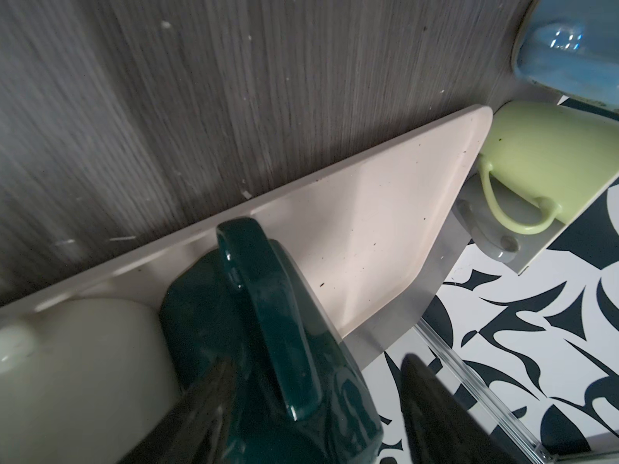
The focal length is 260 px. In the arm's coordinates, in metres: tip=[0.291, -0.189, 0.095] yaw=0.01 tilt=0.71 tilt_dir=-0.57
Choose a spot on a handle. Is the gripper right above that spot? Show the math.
Handle: at (254, 269)
Where the gripper would land: (304, 358)
Gap right in the picture ≈ -0.001 m
Gap up in the picture ≈ 0.018 m
Picture right, in the arm's axes = (cos(yaw), sin(yaw)) = (cos(0.01), sin(0.01)) = (1.000, 0.010)
Picture up, in the arm's axes = (-sin(yaw), cos(yaw)) = (-0.010, 1.000)
Move = gap right * picture right + gap up * picture up = -0.001 * (1.000, 0.010) + 0.018 * (-0.010, 1.000) = (-0.001, 0.018) m
New position = tip + move = (0.291, -0.189) + (-0.001, 0.018) = (0.290, -0.171) m
Length of the move = sqrt((-0.001)^2 + 0.018^2) = 0.018 m
Lined up (within 0.02 m)? 0.018 < 0.02, so yes
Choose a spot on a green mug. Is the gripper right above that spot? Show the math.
Green mug: at (556, 152)
Where the gripper would land: (304, 358)
Gap right in the picture ≈ 0.258 m
Gap up in the picture ≈ -0.017 m, after correcting for the viewing angle (in raw pixels, the point is above the landing spot)
Picture right, in the arm's axes = (cos(yaw), sin(yaw)) = (cos(0.01), sin(0.01)) = (1.000, 0.010)
Picture up, in the arm's axes = (-sin(yaw), cos(yaw)) = (-0.010, 1.000)
Move = gap right * picture right + gap up * picture up = 0.258 * (1.000, 0.010) + (-0.017) * (-0.010, 1.000) = (0.258, -0.014) m
New position = tip + move = (0.291, -0.189) + (0.258, -0.014) = (0.549, -0.203) m
Length of the move = sqrt(0.258^2 + (-0.014)^2) = 0.258 m
Lined up (within 0.02 m)? 0.258 >= 0.02, so no
